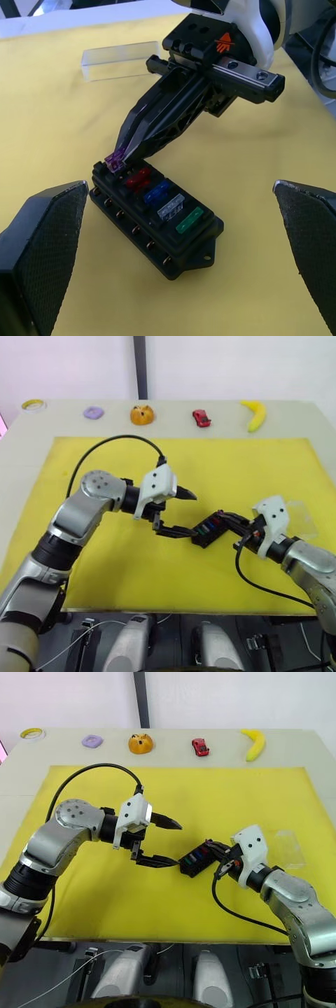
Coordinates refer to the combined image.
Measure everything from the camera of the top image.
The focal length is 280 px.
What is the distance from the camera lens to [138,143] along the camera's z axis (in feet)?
0.55

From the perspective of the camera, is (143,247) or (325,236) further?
(143,247)

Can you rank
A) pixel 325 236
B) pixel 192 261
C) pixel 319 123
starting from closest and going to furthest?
pixel 325 236, pixel 192 261, pixel 319 123

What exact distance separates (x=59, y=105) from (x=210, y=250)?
0.738 ft

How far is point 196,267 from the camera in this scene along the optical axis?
161 millimetres

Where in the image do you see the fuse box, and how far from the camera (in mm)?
(156, 218), 160 mm

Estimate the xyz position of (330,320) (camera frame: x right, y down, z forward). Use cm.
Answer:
(4.3, 4.0, 7.4)

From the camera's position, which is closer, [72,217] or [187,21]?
[72,217]

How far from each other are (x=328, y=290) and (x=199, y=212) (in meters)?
0.09

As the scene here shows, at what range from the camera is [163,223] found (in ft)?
0.52

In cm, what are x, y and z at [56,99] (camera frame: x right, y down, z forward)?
(-12.4, -7.6, 29.9)

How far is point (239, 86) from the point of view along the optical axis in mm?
155

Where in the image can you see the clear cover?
(117, 61)

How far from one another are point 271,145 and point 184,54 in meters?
0.11

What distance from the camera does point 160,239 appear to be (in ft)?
0.51

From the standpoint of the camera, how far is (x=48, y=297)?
0.222ft

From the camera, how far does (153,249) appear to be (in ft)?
0.55

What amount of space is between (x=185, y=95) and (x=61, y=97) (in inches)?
7.44

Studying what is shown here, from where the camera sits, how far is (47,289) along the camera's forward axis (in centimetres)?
6.8
